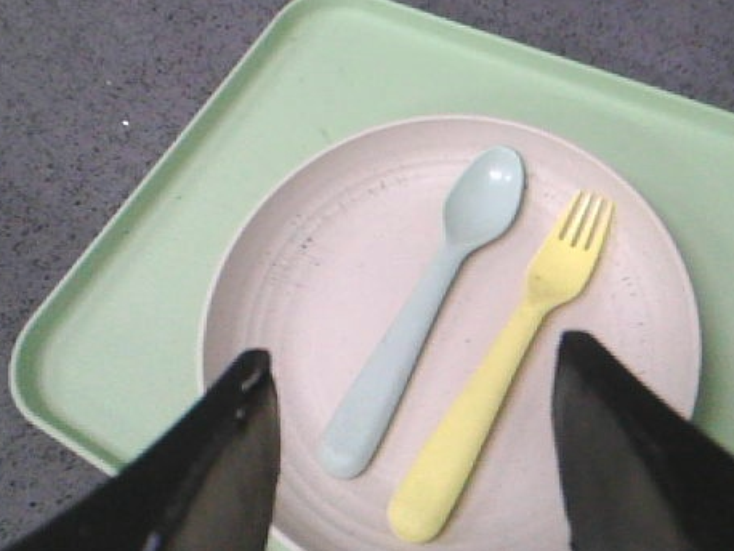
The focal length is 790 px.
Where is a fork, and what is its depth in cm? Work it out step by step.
Position in the image: (500, 370)
Endpoints: (402, 540), (603, 195)
Apparent size = sqrt((603 - 402)^2 + (540 - 195)^2) = 399 px
Actual size: about 16.8 cm
Depth = focal length * actual size / apparent size = 790 * 16.8 / 399 = 33.3 cm
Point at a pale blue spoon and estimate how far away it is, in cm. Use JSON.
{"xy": [420, 316], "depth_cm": 34.2}
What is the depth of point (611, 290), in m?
0.344
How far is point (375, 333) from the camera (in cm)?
34.4
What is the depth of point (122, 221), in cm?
38.2
